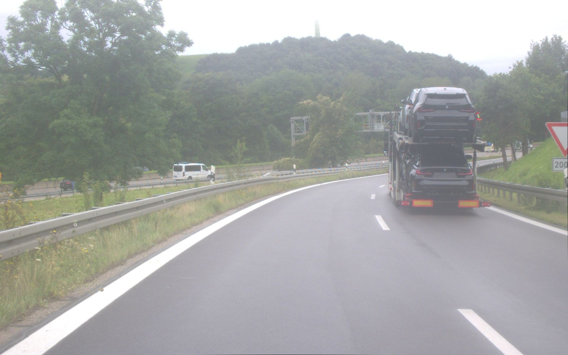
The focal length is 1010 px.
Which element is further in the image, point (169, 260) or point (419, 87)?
point (419, 87)

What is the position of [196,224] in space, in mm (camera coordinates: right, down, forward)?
(-1847, 1090, 21828)

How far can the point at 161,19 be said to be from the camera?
54.8 meters

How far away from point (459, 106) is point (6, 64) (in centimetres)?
3021

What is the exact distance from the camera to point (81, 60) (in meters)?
50.1

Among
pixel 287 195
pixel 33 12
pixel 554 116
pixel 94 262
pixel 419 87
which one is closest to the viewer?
pixel 94 262

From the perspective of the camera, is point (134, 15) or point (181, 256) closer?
point (181, 256)

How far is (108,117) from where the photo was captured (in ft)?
172

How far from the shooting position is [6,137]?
51392mm

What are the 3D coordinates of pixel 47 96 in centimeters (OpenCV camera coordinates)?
(-1186, -390, 5132)

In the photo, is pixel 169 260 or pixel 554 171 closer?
pixel 169 260

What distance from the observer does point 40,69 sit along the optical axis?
54541 mm

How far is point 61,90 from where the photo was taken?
54.8 metres

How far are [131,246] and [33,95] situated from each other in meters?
38.6

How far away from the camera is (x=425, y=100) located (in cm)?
3303

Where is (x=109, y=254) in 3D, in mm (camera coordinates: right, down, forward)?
(-2415, 1126, 14197)

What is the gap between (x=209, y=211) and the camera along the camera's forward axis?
2542cm

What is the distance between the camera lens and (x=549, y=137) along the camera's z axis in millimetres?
30231

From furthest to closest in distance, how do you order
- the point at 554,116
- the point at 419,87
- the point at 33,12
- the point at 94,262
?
the point at 33,12 > the point at 419,87 > the point at 554,116 > the point at 94,262

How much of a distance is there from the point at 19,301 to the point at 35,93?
1779 inches

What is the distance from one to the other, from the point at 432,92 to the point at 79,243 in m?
16.0

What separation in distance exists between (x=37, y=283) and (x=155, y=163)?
142 feet

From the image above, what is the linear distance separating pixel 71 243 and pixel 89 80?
136 feet
